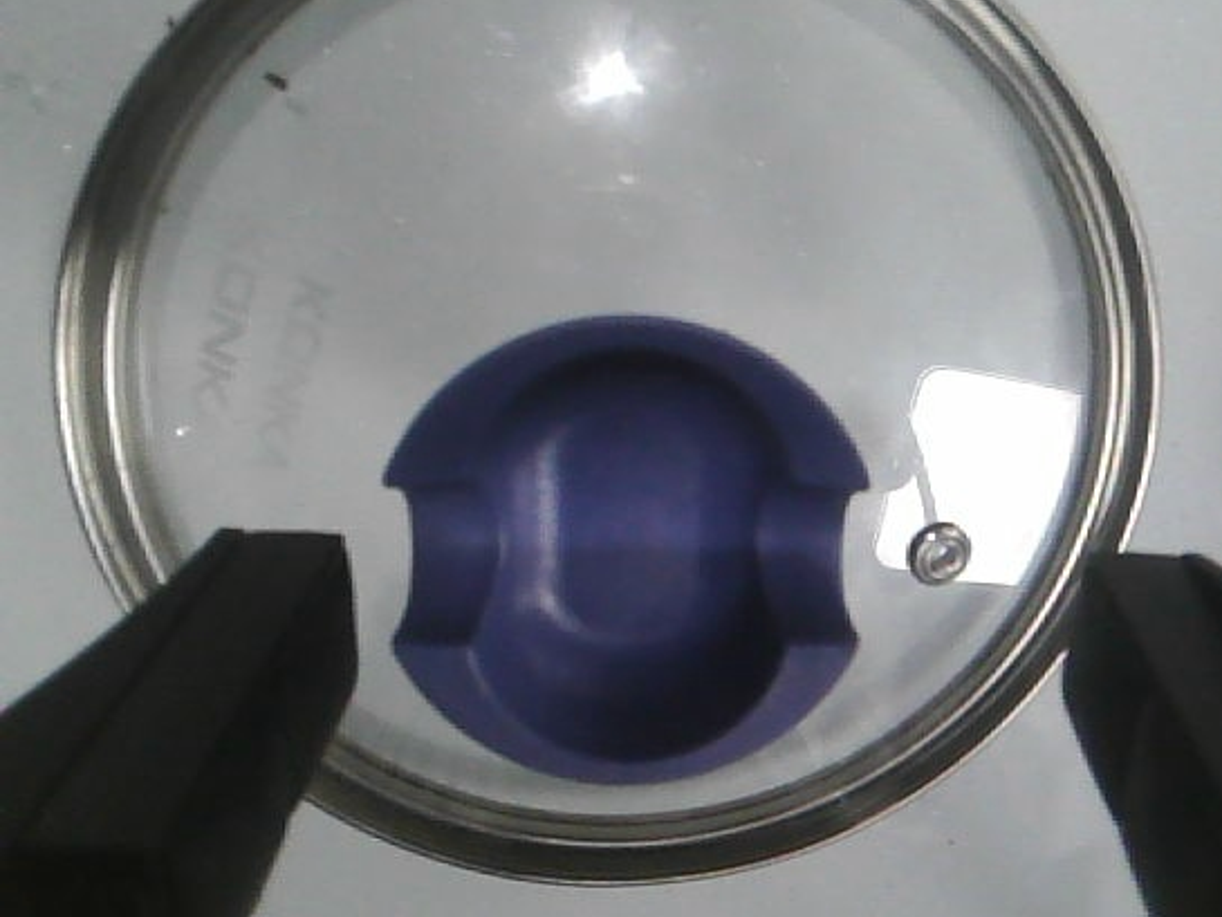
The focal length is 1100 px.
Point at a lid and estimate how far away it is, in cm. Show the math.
Position in the image: (655, 220)
Edge pixels: (59, 380), (1153, 380)
Apparent size = 1153 - 59 = 1094 px
Physical size ≈ 17.9 cm
Distance from the camera = focal length × physical size / apparent size = 1100 × 17.9 / 1094 = 18.0 cm
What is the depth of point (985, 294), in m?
0.186
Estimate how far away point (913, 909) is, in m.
0.219
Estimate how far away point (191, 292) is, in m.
0.176
